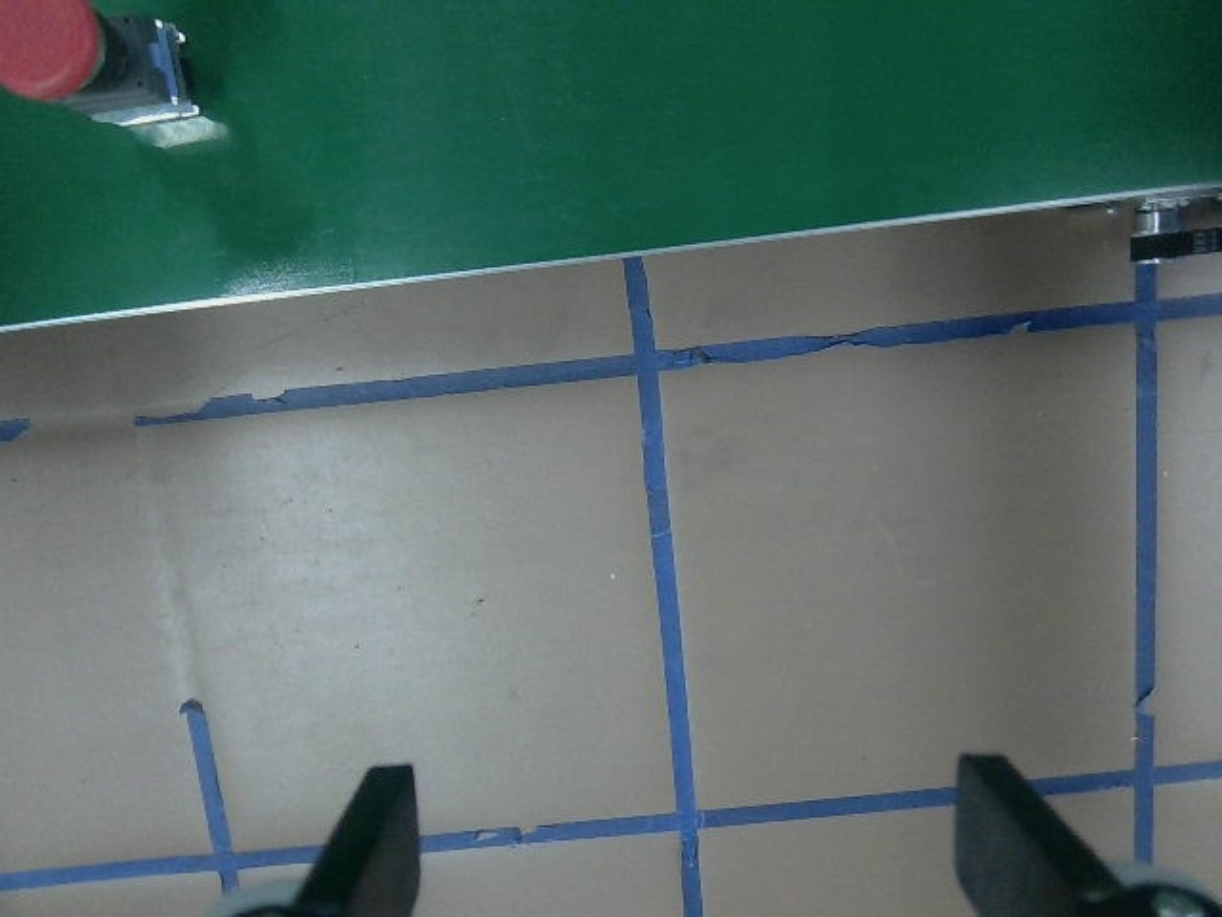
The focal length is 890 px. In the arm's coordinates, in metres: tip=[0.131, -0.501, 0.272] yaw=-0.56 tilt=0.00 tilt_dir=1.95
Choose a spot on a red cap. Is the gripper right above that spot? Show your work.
Red cap: at (48, 37)
Going straight down, the gripper lands at: (645, 521)
Offset right in the picture ≈ -0.182 m
Offset up in the picture ≈ 0.180 m
Picture right, in the arm's axes = (cos(yaw), sin(yaw)) = (cos(-0.56), sin(-0.56)) = (0.847, -0.531)
Picture up, in the arm's axes = (-sin(yaw), cos(yaw)) = (0.531, 0.847)
Move = offset right × picture right + offset up × picture up = -0.182 × (0.847, -0.531) + 0.180 × (0.531, 0.847) = (-0.059, 0.249) m
Target = tip + move = (0.131, -0.501) + (-0.059, 0.249) = (0.072, -0.252) m
Distance to move = √((-0.059)² + 0.249²) = 0.256 m
Lined up (within 0.02 m)? 0.256 ≥ 0.02, so no
